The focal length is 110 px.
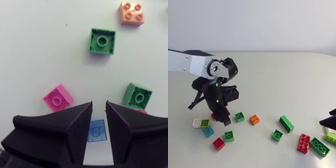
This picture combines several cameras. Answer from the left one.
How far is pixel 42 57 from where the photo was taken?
14.7 centimetres

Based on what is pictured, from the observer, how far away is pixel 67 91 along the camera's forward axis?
15.5 cm

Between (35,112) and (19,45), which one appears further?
(35,112)

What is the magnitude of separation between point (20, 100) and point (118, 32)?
7.91 inches

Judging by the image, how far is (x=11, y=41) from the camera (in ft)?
0.48

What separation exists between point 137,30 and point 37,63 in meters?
0.16

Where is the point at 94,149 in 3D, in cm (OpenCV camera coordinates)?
(1.6, 12.9, 18.1)

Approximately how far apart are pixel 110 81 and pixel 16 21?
0.20 m

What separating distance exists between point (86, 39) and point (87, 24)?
0.072 feet

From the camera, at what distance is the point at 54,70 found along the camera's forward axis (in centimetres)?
15.0

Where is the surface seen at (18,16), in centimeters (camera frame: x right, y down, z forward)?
(-12.5, -11.5, 13.5)

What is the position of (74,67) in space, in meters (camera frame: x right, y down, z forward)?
(-0.013, -0.023, 0.146)

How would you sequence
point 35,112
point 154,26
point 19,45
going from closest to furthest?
point 154,26 → point 19,45 → point 35,112

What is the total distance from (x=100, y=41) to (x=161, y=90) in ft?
0.42

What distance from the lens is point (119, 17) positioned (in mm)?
122

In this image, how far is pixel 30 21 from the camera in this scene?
0.446 feet

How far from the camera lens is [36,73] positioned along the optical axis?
15.5 centimetres

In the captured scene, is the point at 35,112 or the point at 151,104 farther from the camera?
the point at 35,112

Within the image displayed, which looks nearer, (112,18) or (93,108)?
(112,18)

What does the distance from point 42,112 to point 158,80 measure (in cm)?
20.0

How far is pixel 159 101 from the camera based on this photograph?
14.5 cm

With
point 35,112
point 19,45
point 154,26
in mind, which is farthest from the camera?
point 35,112

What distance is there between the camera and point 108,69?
0.465 ft
